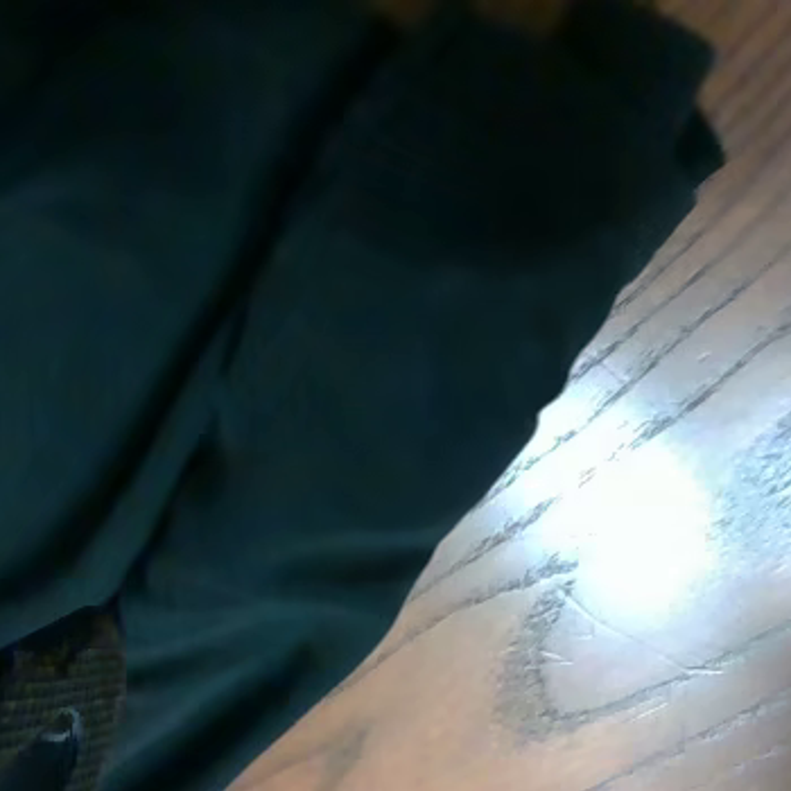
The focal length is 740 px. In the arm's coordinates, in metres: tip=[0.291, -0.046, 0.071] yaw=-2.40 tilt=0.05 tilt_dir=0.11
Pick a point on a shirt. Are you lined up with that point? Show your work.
Shirt: pixel (105, 294)
Where the gripper would land: (497, 416)
Error right in the image ≈ -0.090 m
Error up in the image ≈ 0.027 m
Image right, in the arm's axes = (cos(yaw), sin(yaw)) = (cos(-2.40), sin(-2.40)) = (-0.737, -0.675)
Image up, in the arm's axes = (-sin(yaw), cos(yaw)) = (0.675, -0.737)
Move = error right * image right + error up * image up = -0.090 * (-0.737, -0.675) + 0.027 * (0.675, -0.737) = (0.085, 0.041) m
Target = tip + move = (0.291, -0.046) + (0.085, 0.041) = (0.376, -0.005) m
Length of the move = sqrt(0.085^2 + 0.041^2) = 0.094 m
Lined up (within 0.02 m)? 0.094 >= 0.02, so no
